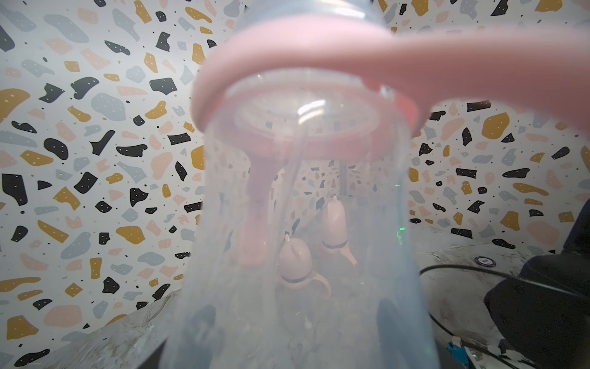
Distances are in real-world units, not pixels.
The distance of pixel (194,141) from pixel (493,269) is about 33 inches.
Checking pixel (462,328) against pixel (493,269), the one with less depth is pixel (462,328).
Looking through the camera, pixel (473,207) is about 26 inches away.
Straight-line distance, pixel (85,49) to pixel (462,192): 41 inches.
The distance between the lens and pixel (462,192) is 26 inches.
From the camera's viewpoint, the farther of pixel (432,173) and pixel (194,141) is pixel (432,173).
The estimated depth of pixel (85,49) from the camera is 17 inches.
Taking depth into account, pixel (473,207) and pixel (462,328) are 17 inches apart.
